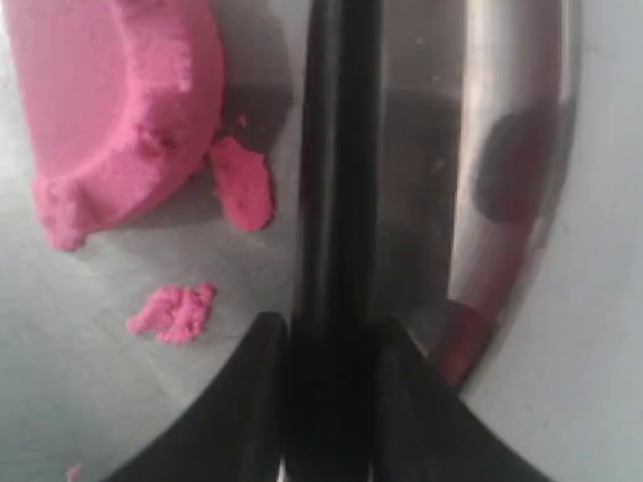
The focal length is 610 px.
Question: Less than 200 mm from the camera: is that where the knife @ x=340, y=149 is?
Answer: Yes.

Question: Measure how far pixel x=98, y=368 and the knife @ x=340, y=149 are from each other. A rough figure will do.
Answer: 74 mm.

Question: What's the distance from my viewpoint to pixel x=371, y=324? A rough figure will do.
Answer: 109 mm.

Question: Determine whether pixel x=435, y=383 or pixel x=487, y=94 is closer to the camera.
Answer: Pixel x=435, y=383.

